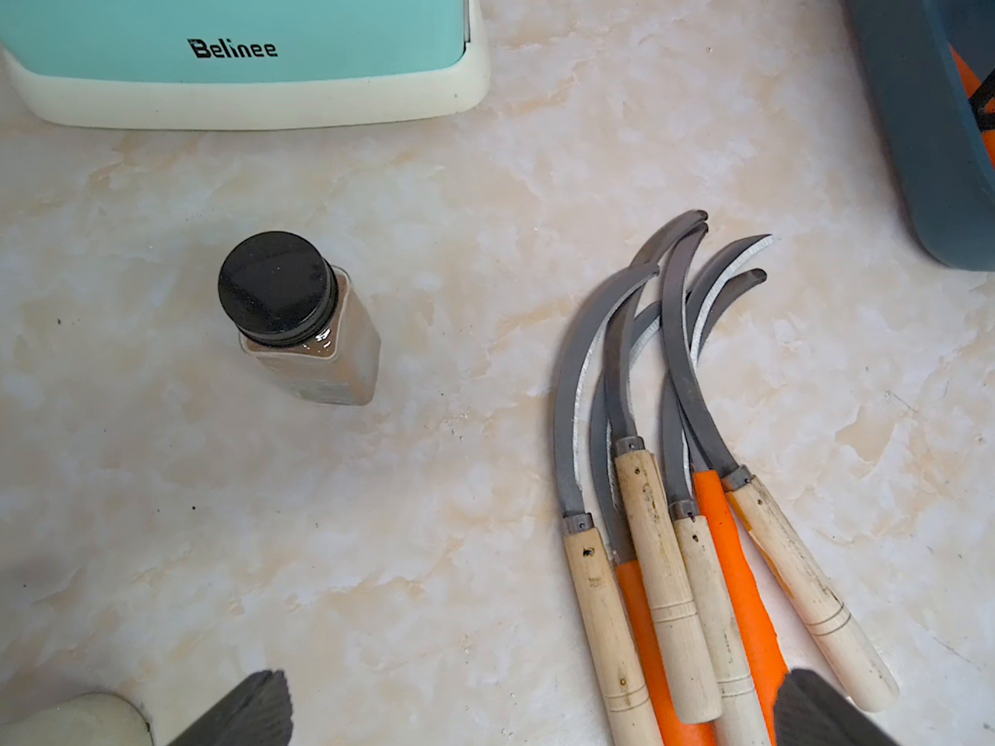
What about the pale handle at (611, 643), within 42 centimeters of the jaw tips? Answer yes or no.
yes
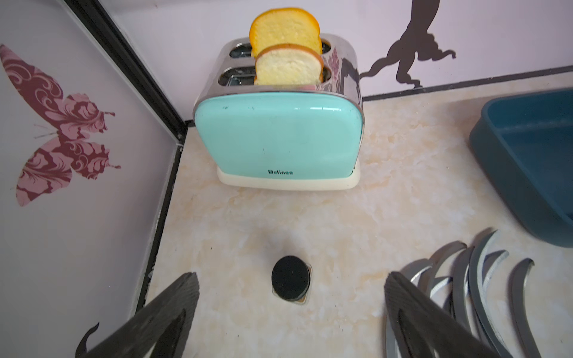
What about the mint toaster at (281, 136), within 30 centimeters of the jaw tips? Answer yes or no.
yes
